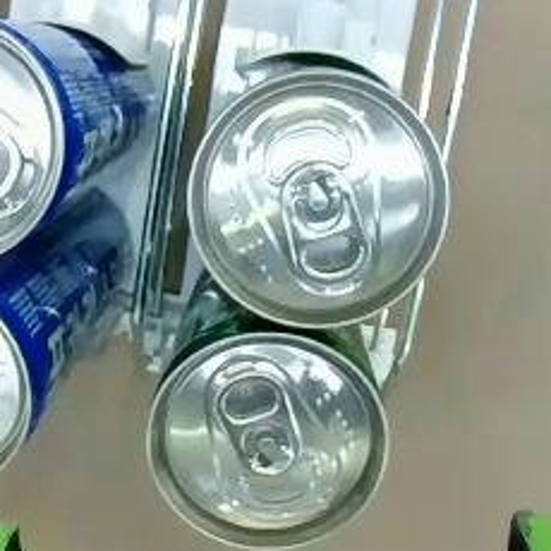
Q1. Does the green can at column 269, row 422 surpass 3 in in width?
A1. no

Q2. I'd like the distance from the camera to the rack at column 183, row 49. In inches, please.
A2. 11.5 in

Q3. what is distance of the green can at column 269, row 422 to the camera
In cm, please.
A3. 18.1 cm

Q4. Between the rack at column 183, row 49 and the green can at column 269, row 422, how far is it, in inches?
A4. 6.2 in

